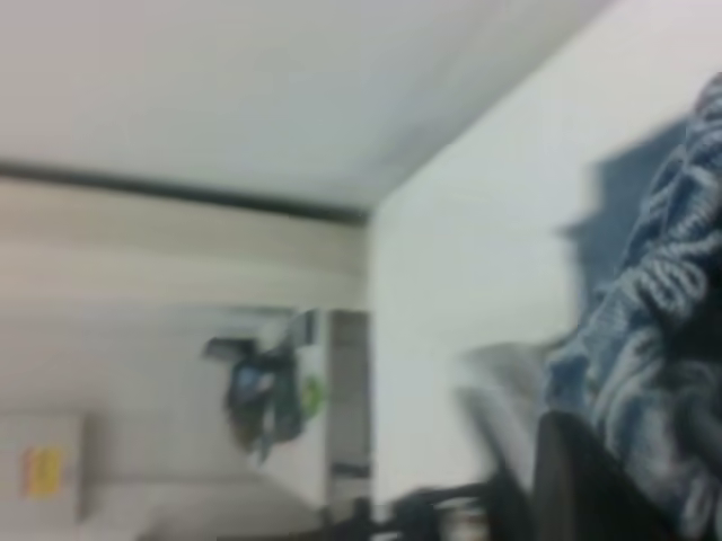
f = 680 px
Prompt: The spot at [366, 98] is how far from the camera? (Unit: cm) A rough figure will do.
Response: 73 cm

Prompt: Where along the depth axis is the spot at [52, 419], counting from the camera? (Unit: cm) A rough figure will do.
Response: 296 cm

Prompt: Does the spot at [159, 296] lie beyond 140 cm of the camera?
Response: no

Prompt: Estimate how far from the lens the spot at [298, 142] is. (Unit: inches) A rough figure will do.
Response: 34 in

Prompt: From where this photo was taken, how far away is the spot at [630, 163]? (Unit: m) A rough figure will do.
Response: 0.47 m

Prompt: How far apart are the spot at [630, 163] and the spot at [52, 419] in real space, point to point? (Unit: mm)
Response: 2978 mm

